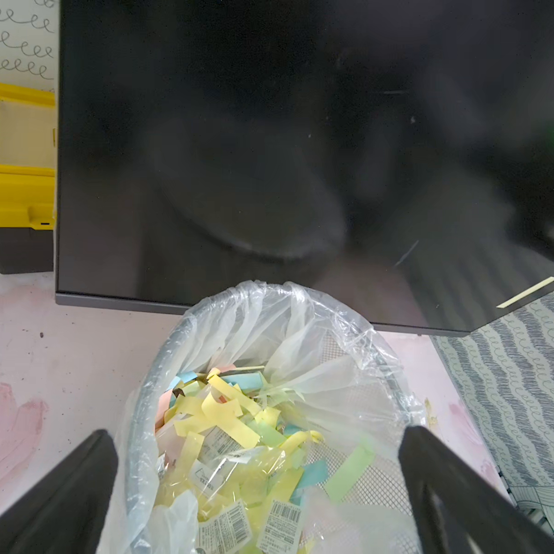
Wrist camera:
the yellow box at pixel x=4, y=158 L/R of the gripper ... left
axial distance tip to the yellow box at pixel x=4, y=158 ... 0.274 metres
Up/down to aim the jaws at the yellow box at pixel x=4, y=158 (camera frame) ... up
